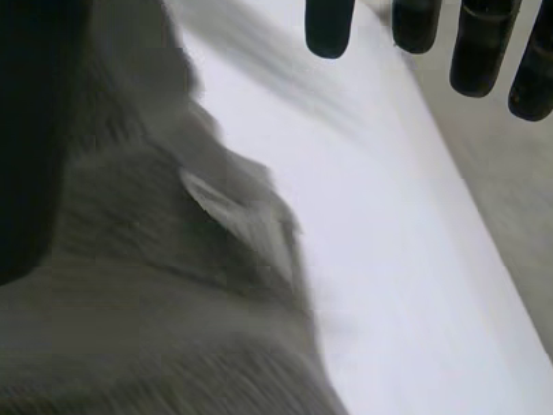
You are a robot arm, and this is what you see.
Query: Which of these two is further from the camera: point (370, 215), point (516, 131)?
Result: Point (516, 131).
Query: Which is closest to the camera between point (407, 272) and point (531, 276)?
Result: Point (407, 272).
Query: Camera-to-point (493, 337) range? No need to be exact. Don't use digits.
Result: Twenty inches.
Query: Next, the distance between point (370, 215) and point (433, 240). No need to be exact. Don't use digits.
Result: Four inches.
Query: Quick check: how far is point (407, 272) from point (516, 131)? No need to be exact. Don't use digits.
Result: Fourteen inches.
